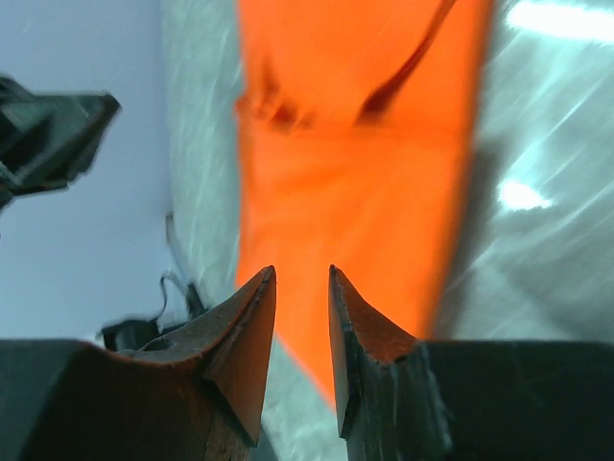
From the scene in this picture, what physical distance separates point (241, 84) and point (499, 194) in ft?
0.857

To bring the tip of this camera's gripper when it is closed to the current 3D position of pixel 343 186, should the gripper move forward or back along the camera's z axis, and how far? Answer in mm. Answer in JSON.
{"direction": "forward", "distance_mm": 51}

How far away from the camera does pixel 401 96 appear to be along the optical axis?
6.23 inches

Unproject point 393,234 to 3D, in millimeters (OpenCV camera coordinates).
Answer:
(37, 3, 175)

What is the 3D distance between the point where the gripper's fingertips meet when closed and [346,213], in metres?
0.064

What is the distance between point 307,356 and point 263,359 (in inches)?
6.66

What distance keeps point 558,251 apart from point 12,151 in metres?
0.331

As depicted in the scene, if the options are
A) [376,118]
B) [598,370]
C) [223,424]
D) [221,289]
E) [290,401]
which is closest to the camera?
[598,370]

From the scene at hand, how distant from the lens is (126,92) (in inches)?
24.48

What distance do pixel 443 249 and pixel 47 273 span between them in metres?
0.814

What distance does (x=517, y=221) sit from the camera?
0.442 ft

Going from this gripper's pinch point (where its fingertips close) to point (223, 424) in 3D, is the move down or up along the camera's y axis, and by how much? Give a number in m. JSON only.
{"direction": "down", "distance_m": 0.018}

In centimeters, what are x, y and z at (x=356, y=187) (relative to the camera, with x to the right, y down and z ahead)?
(2.1, -2.1, 19.2)

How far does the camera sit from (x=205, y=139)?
1.511 feet

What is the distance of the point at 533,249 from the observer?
0.431ft

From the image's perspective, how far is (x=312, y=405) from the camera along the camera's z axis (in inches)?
12.62

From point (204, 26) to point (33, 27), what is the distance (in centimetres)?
31.6

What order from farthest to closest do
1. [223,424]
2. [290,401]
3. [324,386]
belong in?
1. [290,401]
2. [324,386]
3. [223,424]

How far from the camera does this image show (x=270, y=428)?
1.438 ft

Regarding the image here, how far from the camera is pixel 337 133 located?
0.191m

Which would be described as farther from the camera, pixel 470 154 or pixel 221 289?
pixel 221 289

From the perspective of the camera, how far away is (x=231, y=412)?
75mm

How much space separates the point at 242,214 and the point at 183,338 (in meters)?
0.287

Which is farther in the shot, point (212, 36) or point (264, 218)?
point (212, 36)

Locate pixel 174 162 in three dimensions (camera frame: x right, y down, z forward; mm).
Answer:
(-246, -115, 657)

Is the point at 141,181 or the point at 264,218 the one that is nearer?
the point at 264,218

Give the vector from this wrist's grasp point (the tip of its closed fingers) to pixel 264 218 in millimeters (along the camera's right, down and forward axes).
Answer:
(-33, -26, 139)
